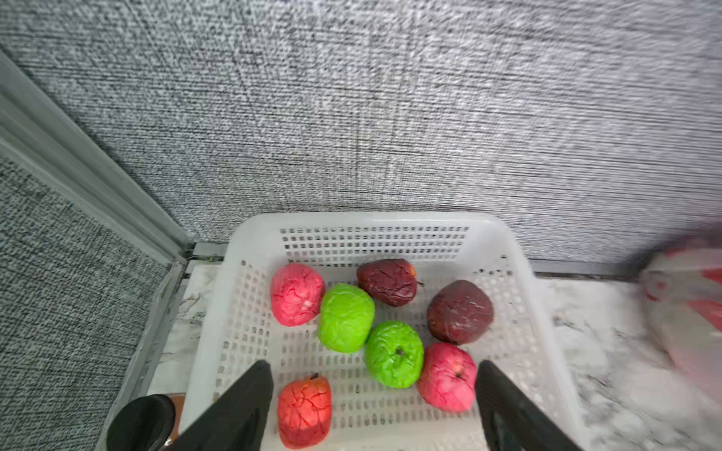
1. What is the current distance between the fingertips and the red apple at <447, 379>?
That's about 21.1 cm.
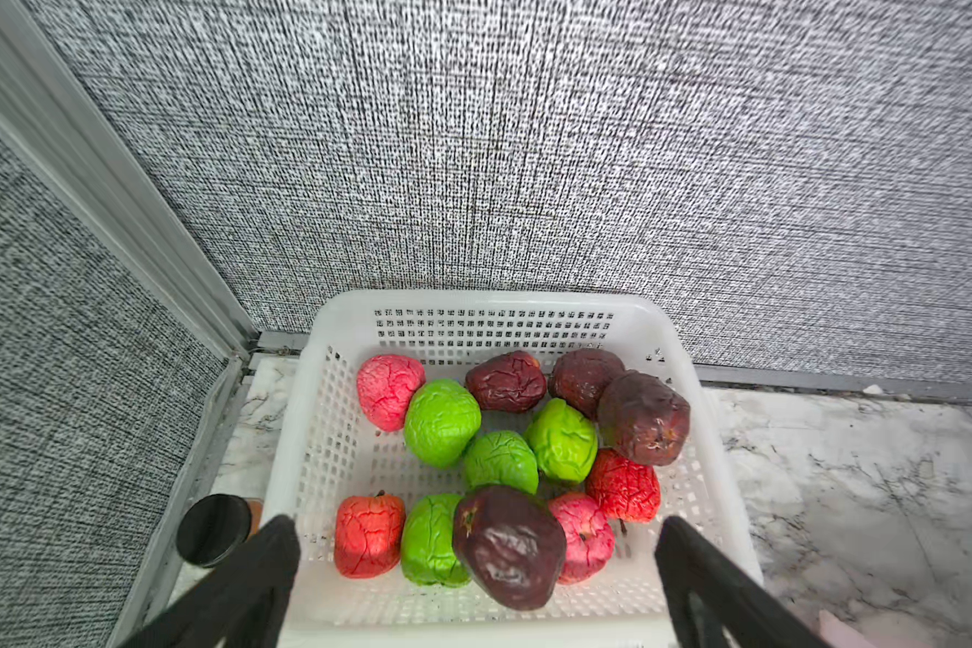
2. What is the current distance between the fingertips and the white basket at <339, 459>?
That's about 27.5 cm.
